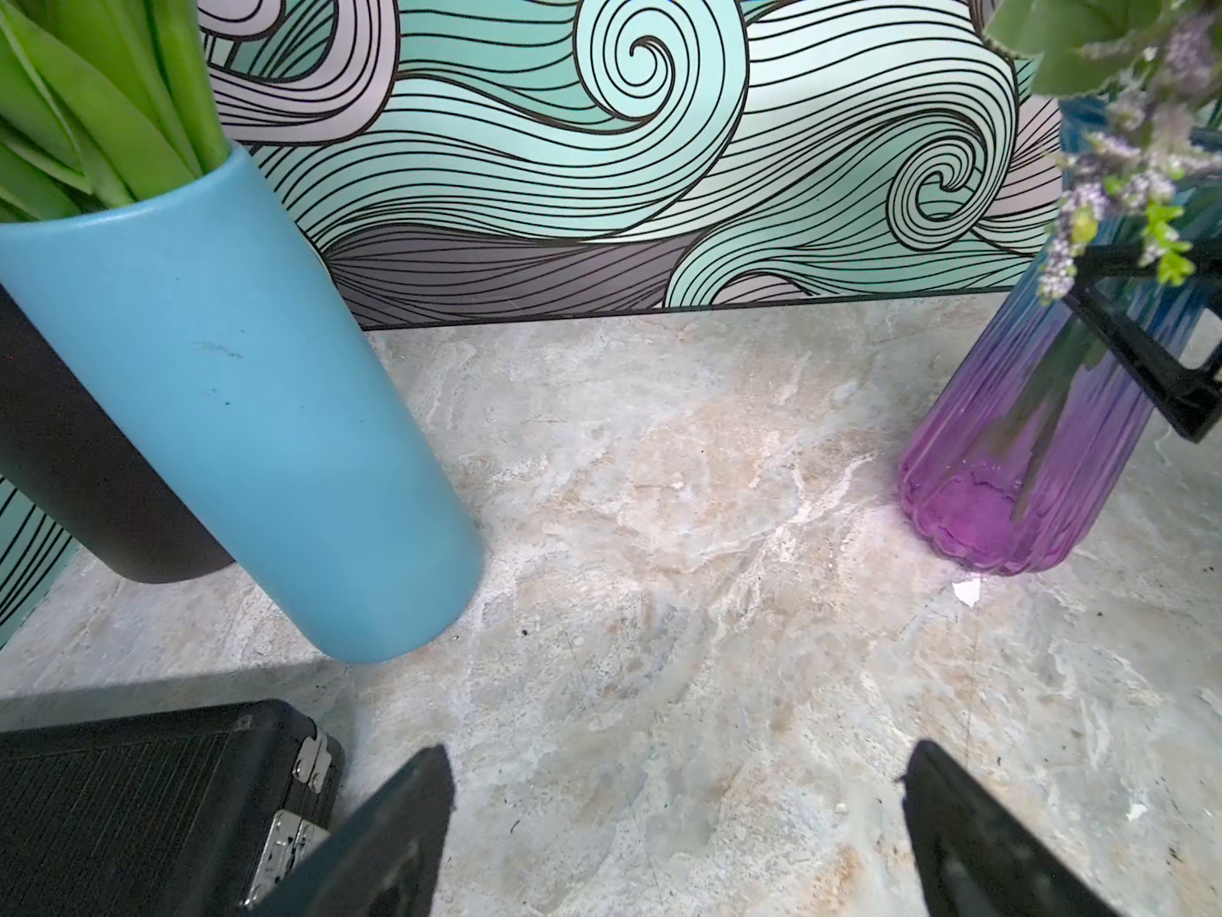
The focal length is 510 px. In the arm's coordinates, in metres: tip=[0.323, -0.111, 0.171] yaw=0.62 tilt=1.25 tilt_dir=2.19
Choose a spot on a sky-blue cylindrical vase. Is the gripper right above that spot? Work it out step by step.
Sky-blue cylindrical vase: at (214, 396)
Where the gripper would land: (680, 898)
Gap right in the picture ~ -0.150 m
Gap up in the picture ~ 0.102 m
Picture right, in the arm's axes = (cos(yaw), sin(yaw)) = (cos(0.62), sin(0.62)) = (0.814, 0.581)
Picture up, in the arm's axes = (-sin(yaw), cos(yaw)) = (-0.581, 0.814)
Move = gap right * picture right + gap up * picture up = -0.150 * (0.814, 0.581) + 0.102 * (-0.581, 0.814) = (-0.181, -0.004) m
Target = tip + move = (0.323, -0.111) + (-0.181, -0.004) = (0.142, -0.115) m
Distance to move = sqrt((-0.181)**2 + (-0.004)**2) = 0.181 m
Lined up (within 0.02 m)? 0.181 >= 0.02, so no
